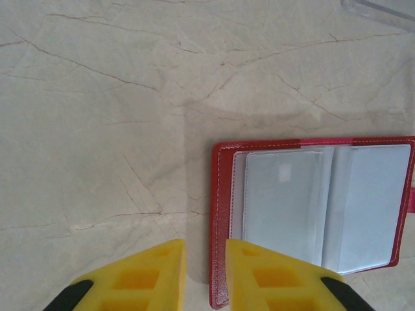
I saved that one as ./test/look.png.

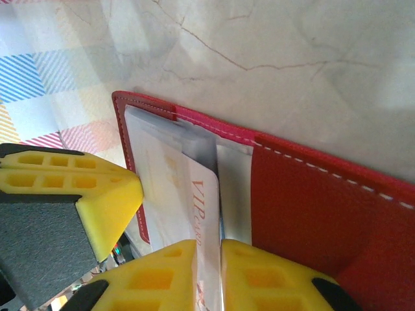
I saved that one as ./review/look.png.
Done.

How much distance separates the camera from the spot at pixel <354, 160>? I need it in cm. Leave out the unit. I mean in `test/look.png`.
16.7

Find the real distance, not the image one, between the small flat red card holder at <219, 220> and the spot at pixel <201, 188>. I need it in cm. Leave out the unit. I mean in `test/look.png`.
2.1

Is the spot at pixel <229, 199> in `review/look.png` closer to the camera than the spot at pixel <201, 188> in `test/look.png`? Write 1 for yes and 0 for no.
1

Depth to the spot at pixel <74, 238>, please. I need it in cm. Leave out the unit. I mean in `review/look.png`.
10.5

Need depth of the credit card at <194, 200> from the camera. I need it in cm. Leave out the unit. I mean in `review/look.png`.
9.1

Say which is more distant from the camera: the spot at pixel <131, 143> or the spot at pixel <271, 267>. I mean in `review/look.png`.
spot at pixel <131, 143>

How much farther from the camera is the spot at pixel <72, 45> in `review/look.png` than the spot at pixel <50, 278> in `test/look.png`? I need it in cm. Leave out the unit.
6.6

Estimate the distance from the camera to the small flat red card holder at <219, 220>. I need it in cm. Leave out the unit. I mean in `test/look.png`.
14.7

